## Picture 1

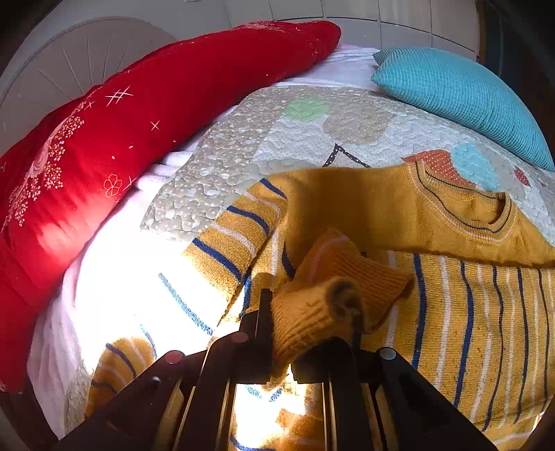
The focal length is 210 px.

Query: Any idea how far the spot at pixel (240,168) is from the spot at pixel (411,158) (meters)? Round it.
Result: ~0.20m
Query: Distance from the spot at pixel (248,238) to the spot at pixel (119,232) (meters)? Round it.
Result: approx 0.19m
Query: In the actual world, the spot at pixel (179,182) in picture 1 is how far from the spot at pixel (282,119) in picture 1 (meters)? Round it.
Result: Somewhere around 0.17m.
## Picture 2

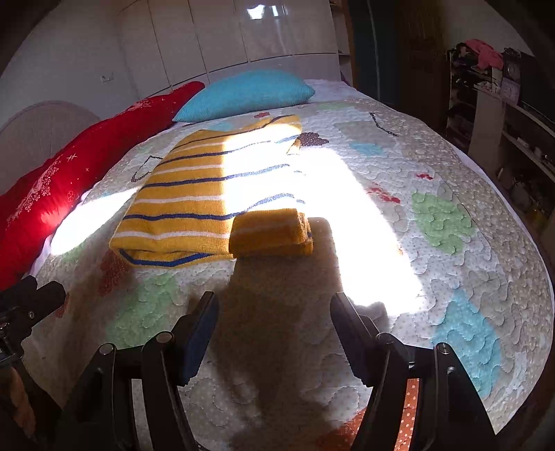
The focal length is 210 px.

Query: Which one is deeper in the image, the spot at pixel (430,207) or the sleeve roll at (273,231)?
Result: The spot at pixel (430,207) is further.
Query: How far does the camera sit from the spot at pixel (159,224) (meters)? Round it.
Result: Roughly 0.18m from the viewpoint.
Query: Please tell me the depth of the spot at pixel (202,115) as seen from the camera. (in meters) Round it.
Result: 0.55m, roughly.
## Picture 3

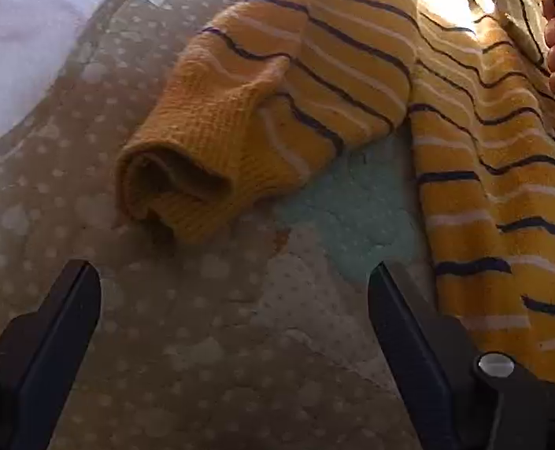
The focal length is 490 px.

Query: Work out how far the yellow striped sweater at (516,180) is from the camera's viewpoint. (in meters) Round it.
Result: Close to 0.23m.
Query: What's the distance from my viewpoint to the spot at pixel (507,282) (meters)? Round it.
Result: About 0.17m from the camera.
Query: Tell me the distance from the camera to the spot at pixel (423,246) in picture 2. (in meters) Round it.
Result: It's about 0.16m away.
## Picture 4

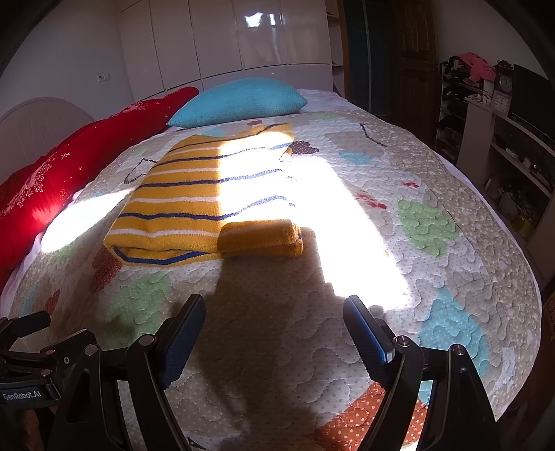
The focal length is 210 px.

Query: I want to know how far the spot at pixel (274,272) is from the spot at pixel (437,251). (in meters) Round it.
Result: My estimate is 0.16m.
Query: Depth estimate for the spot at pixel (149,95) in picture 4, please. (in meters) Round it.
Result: About 1.67m from the camera.
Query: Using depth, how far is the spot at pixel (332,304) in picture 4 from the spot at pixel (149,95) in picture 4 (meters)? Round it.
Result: About 2.66m.
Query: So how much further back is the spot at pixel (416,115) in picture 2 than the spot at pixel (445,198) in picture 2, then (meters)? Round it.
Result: 1.79m more distance.
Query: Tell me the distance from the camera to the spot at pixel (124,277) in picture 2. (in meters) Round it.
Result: Somewhere near 0.20m.
